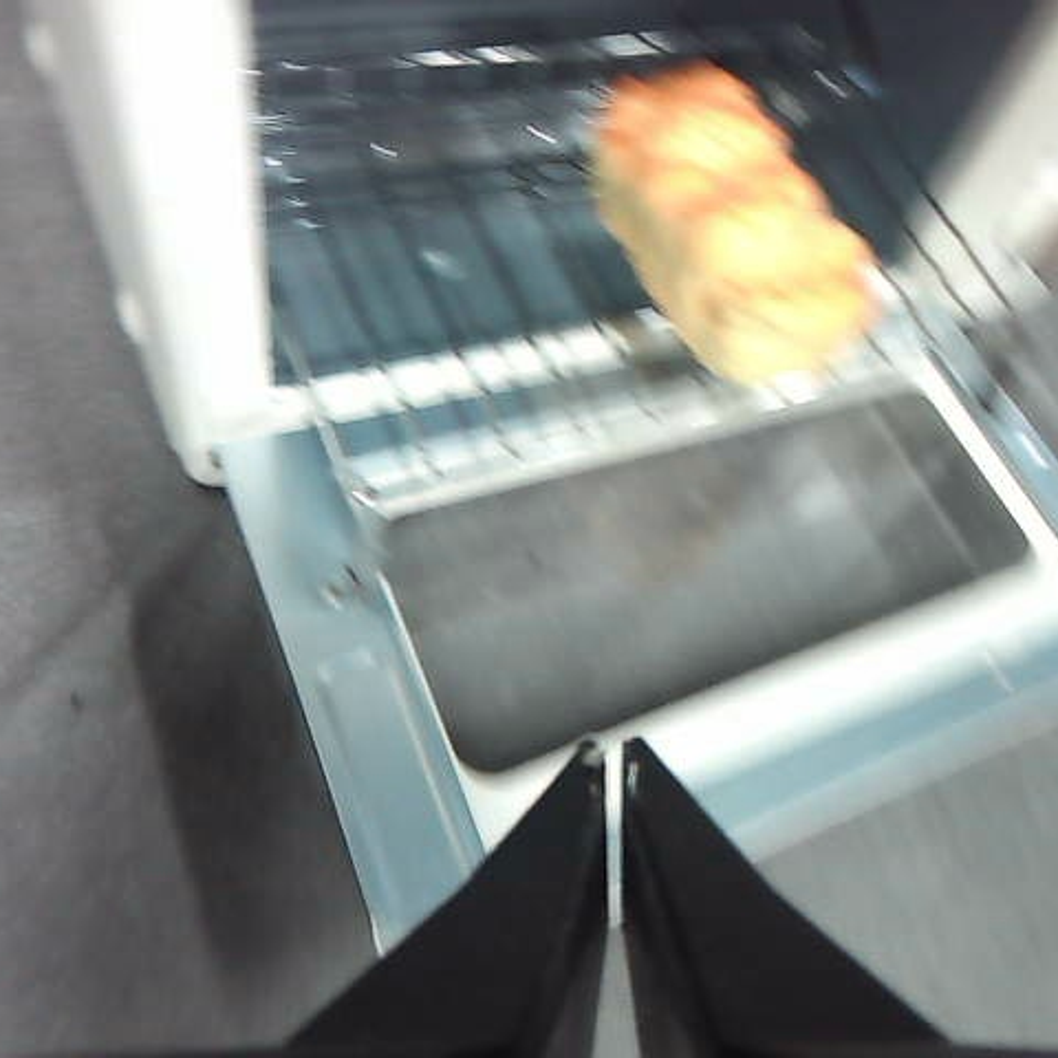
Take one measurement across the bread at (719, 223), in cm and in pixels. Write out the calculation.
Physical span ~ 5.9 cm
Opposite edges: (642, 280), (799, 166)
Span in the image = sqrt((799 - 642)**2 + (280 - 166)**2) = 194 px
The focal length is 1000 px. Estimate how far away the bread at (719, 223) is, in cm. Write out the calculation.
Depth = focal length * physical span / span in the image = 1000 * 5.9 / 194 = 30.4 cm
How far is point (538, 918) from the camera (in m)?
0.08
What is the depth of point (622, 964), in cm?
29.7
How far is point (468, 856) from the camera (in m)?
0.26
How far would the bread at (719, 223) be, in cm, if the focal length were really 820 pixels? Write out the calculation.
Depth = focal length * physical span / span in the image = 820 * 5.9 / 194 = 24.9 cm
